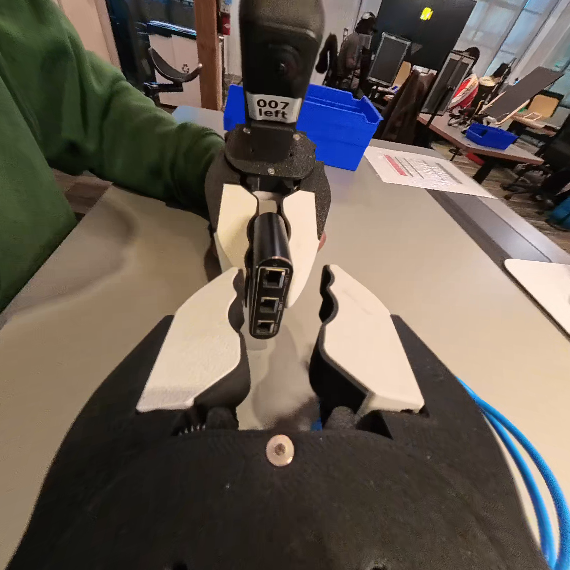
What distance is point <209, 335> from the camera at in centimeters? No need to be exact. Spell it out.

Eight centimetres

what depth is point <97, 272> at
Answer in centimeters. No need to be exact. Spell it out.

Twenty-three centimetres

distance from camera to point <285, 203> in centimeters? No need to be exact. Spell it out.

Eighteen centimetres

is point <293, 145> nearer to camera compared to point <321, 330>
Answer yes or no.

No

What's the range from the camera to point <208, 366> in centimeters? No need to be exact. Spell it out.

Seven centimetres

From point <321, 330>, how far is point <285, 203> in centimeters? No need to be exact. Spell it out.

Twelve centimetres

Depth estimate for point <80, 20>, please. Answer in centimeters. No need to be exact. Spell it out.

Two hundred seventy centimetres

